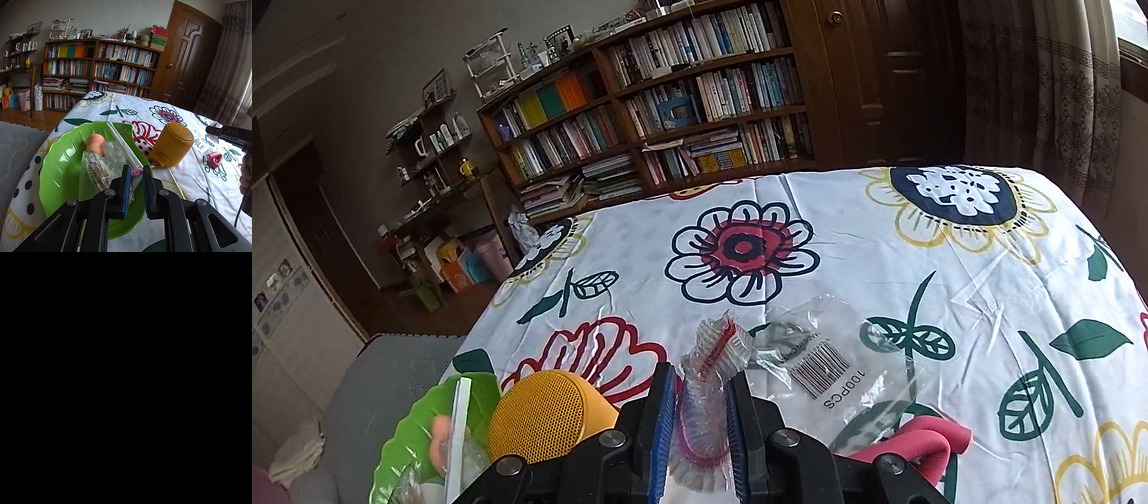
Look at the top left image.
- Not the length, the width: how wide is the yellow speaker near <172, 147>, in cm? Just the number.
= 6.7
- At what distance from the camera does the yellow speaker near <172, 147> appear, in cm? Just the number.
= 22.6
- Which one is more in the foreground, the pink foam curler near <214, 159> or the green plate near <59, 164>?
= green plate
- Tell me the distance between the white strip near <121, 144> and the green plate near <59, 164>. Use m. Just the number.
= 0.116
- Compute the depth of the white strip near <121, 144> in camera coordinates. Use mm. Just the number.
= 217
